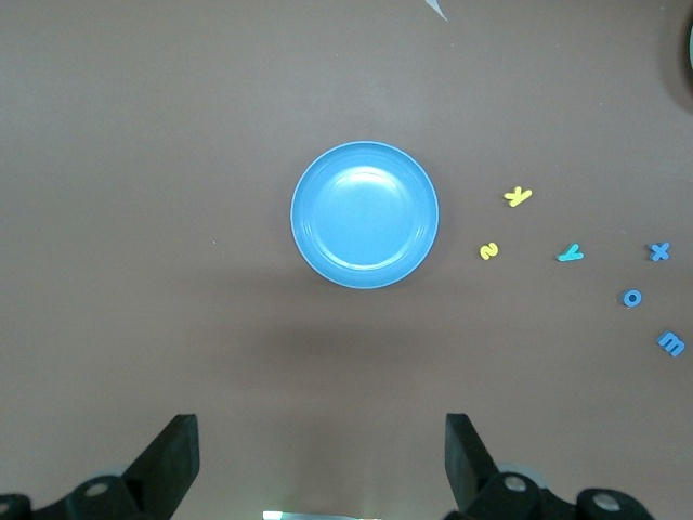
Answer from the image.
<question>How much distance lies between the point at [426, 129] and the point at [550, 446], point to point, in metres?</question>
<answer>0.521m.</answer>
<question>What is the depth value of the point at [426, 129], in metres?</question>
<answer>0.563m.</answer>
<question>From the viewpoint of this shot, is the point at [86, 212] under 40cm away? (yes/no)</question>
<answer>No.</answer>
